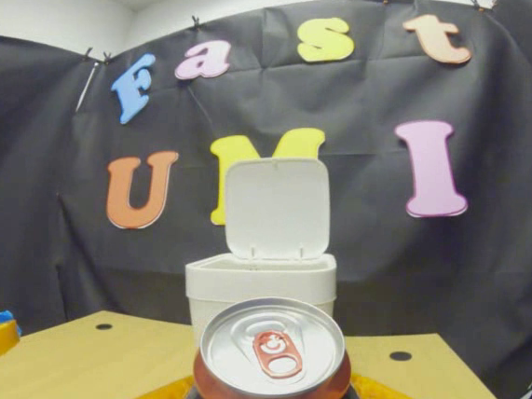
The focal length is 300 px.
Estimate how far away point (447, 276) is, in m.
0.685
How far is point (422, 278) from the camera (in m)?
0.706
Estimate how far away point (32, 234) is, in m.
0.849
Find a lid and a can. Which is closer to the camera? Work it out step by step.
Lid: at (278, 186), depth: about 51.2 cm
Can: at (269, 362), depth: about 10.1 cm
Comparison: 10.1 < 51.2
Answer: can
